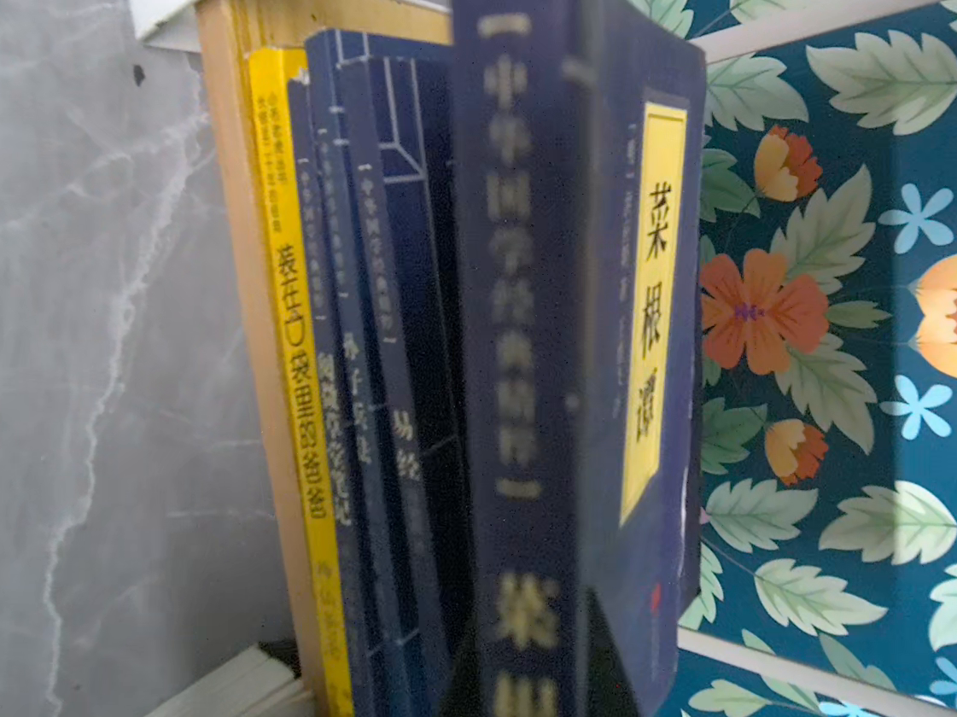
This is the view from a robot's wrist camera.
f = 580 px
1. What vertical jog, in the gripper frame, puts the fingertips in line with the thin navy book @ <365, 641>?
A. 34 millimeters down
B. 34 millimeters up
A
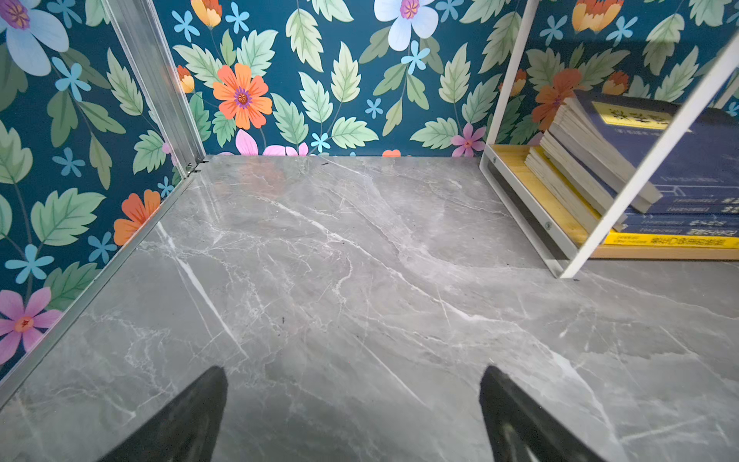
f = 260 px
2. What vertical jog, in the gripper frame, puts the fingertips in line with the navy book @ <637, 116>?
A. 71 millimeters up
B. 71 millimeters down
A
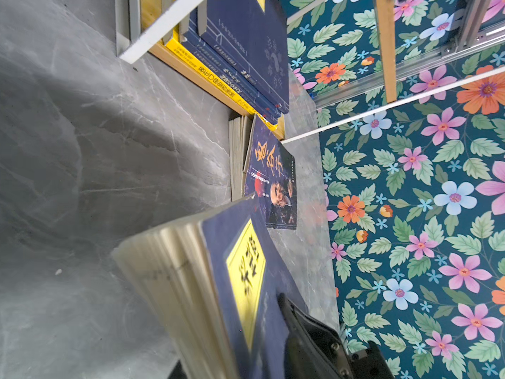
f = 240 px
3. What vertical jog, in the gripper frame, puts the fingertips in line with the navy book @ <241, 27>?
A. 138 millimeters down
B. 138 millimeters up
B
